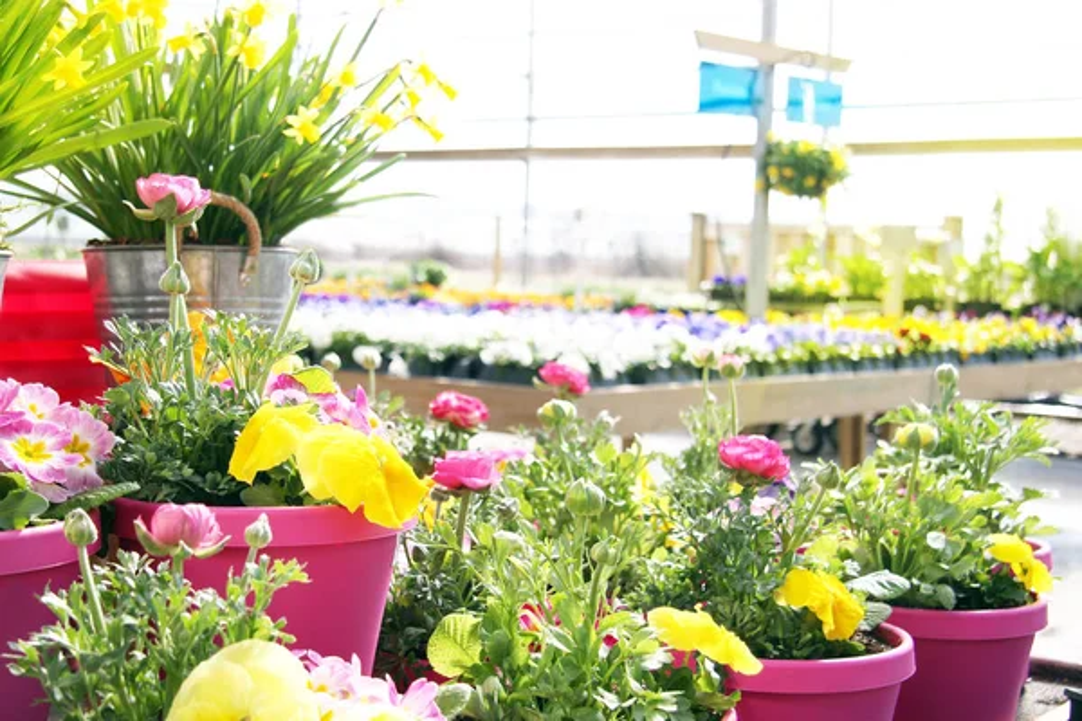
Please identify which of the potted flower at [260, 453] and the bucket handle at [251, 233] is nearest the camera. The potted flower
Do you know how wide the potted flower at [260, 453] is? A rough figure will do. 20 centimetres
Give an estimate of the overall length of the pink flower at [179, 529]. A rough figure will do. 5 centimetres
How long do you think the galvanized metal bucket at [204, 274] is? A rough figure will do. 18 centimetres
